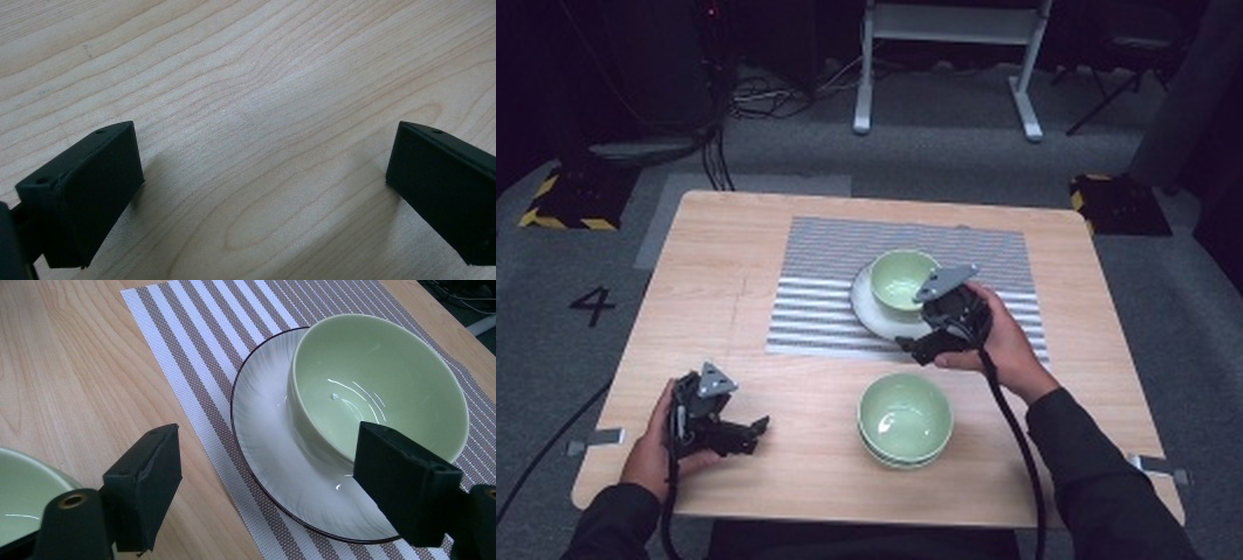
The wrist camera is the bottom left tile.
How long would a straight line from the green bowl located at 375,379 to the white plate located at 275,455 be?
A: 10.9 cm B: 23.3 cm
A

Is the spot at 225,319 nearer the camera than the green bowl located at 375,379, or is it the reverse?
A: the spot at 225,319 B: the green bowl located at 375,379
B

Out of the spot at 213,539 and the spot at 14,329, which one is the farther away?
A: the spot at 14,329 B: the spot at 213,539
A

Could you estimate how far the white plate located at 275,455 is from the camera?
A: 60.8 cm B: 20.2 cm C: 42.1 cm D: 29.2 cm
B

